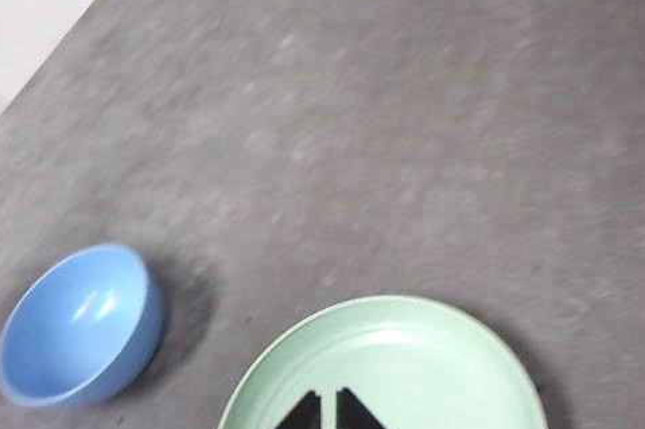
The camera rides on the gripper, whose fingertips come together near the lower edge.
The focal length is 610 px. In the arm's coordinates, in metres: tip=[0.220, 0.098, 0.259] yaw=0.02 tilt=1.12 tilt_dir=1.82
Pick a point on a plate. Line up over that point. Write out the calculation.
Plate: pixel (430, 370)
Where the gripper would land: below the image
Error right in the image ≈ -0.034 m
Error up in the image ≈ 0.138 m
Image right, in the arm's axes = (cos(yaw), sin(yaw)) = (cos(0.02), sin(0.02)) = (1.000, 0.020)
Image up, in the arm's axes = (-sin(yaw), cos(yaw)) = (-0.020, 1.000)
Move = error right × image right + error up × image up = -0.034 × (1.000, 0.020) + 0.138 × (-0.020, 1.000) = (-0.037, 0.137) m
New position = tip + move = (0.220, 0.098) + (-0.037, 0.137) = (0.183, 0.235) m
Length of the move = √((-0.037)² + 0.137²) = 0.142 m
Lined up before the move (within 0.02 m)? 0.142 ≥ 0.02, so no
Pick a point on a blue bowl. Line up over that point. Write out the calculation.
Blue bowl: pixel (80, 334)
Where the gripper would land: below the image
Error right in the image ≈ -0.320 m
Error up in the image ≈ 0.225 m
Image right, in the arm's axes = (cos(yaw), sin(yaw)) = (cos(0.02), sin(0.02)) = (1.000, 0.020)
Image up, in the arm's axes = (-sin(yaw), cos(yaw)) = (-0.020, 1.000)
Move = error right × image right + error up × image up = -0.320 × (1.000, 0.020) + 0.225 × (-0.020, 1.000) = (-0.325, 0.219) m
New position = tip + move = (0.220, 0.098) + (-0.325, 0.219) = (-0.105, 0.317) m
Length of the move = √((-0.325)² + 0.219²) = 0.392 m
Lined up before the move (within 0.02 m)? 0.392 ≥ 0.02, so no
